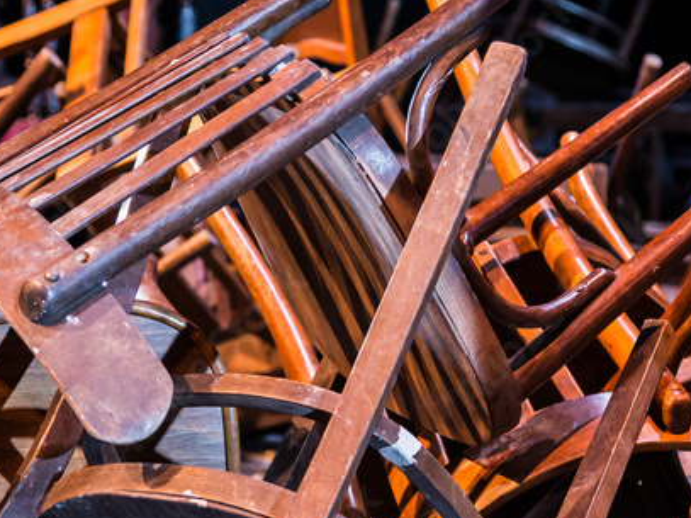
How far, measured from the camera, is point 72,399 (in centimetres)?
138

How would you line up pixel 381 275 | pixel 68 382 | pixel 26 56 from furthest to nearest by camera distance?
pixel 26 56, pixel 381 275, pixel 68 382

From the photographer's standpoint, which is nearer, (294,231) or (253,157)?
(253,157)

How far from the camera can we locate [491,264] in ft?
6.72

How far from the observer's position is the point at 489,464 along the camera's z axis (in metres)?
1.89

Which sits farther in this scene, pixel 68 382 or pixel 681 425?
pixel 681 425

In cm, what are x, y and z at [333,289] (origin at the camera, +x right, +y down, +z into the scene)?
(-1, 3, 180)

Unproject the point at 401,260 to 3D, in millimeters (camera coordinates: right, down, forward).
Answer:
(52, 2, 1505)

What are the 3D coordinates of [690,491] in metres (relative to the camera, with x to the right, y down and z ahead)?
(0.41, 0.28, 1.92)

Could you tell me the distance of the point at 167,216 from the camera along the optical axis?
1410 millimetres

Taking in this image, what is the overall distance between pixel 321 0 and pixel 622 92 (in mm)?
6025

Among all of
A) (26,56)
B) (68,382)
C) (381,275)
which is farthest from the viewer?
(26,56)

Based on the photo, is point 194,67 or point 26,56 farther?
point 26,56

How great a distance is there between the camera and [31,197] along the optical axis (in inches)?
59.2

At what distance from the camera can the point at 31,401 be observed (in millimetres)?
1907

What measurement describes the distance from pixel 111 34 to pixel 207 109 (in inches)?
56.3

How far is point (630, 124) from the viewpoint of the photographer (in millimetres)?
1893

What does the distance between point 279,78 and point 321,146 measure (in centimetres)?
10

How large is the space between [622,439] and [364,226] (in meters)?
0.41

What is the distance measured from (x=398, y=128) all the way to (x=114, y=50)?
0.63 metres

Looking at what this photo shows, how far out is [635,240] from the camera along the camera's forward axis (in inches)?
183

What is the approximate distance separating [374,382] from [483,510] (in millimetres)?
484

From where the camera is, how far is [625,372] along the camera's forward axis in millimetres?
1847
